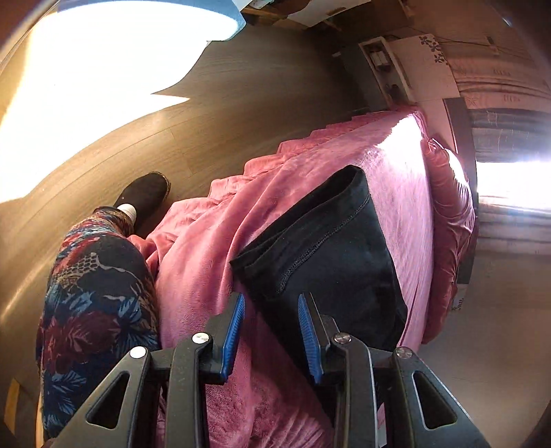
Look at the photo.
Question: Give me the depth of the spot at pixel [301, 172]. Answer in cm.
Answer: 30.5 cm

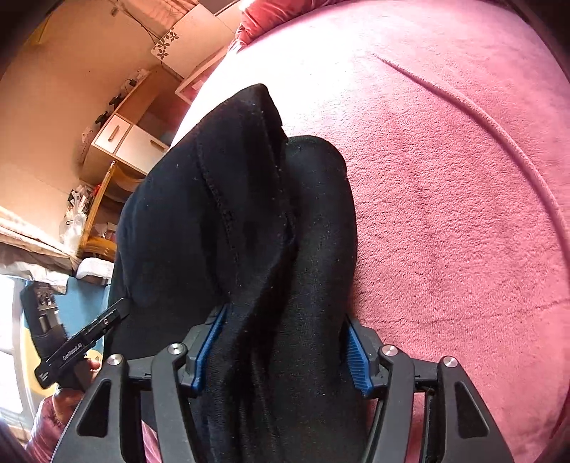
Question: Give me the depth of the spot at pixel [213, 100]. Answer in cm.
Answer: 35.2 cm

